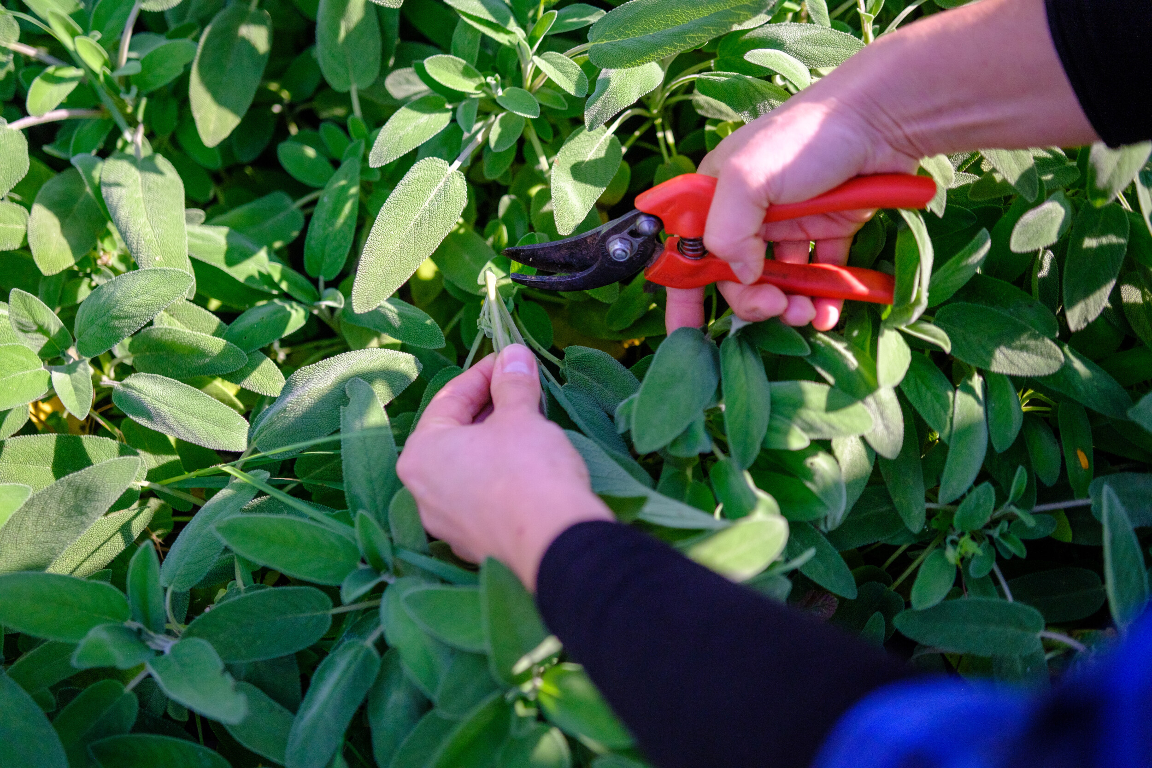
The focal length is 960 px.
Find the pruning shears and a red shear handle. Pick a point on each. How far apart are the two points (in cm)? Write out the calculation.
Pruning shears: at (690, 250), depth ≈ 46.0 cm
Red shear handle: at (850, 195), depth ≈ 43.0 cm
Gap in the image plane ≈ 7.1 cm
Depth gap = 46.0 - 43.0 = 3.0 cm
Straight-line distance = sqrt(gap in the image plane^2 + depth gap^2) = sqrt(7.1^2 + 3.0^2) = 7.7 cm
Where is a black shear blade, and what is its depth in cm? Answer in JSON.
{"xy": [590, 256], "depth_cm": 48.5}
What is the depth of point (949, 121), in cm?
43.1
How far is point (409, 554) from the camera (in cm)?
40.7
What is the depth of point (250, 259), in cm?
55.7
